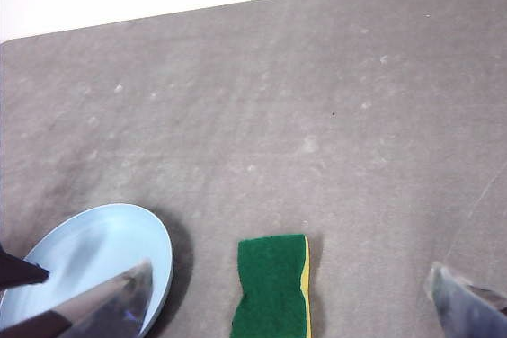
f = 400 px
Of the plate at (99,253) and the sponge, the one closer to the gripper's fingertips is the sponge.
